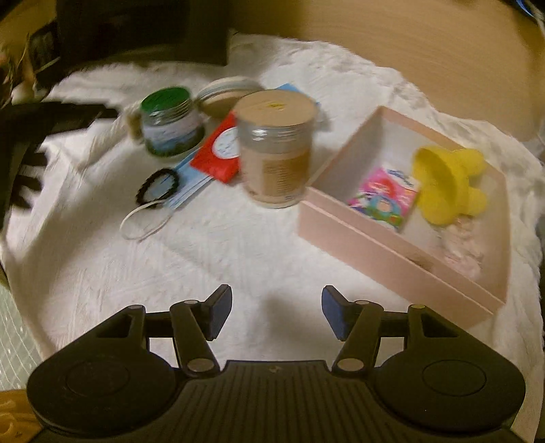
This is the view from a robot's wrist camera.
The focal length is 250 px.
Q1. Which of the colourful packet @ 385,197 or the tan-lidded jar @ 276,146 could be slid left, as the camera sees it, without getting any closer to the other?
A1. the tan-lidded jar

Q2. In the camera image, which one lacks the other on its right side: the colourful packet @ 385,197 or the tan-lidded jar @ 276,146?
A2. the colourful packet

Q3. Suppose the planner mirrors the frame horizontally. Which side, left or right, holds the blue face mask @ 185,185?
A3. right

